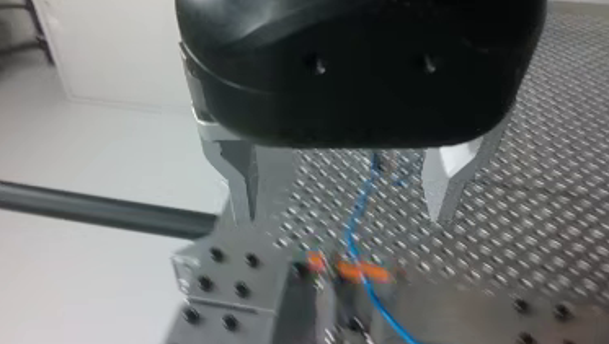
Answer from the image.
The spot at pixel (515, 320) is it farther from camera than the spot at pixel (555, 87)? (Y/N)
N
What's the range from the camera to the spot at pixel (415, 225)? Give it in cm. Digits only.
44.5
Check the photo: how much farther is the spot at pixel (90, 98) than the spot at pixel (369, 325)? Give it in cm. Digits only.
145.1
Measure the straight-line distance from the spot at pixel (59, 127) to the spot at pixel (90, 98). Give it in cm. Digits only.
16.7
What depth would a depth sensor at the camera report for the spot at pixel (59, 127)? Give it in cm. Digits only.
171.2
So how far is the spot at pixel (5, 127) from the spot at pixel (415, 225)? Give it in cm. Digits only.
170.2
Camera-to-spot at pixel (5, 127) range? Give it in cm. Digits only.
170.9
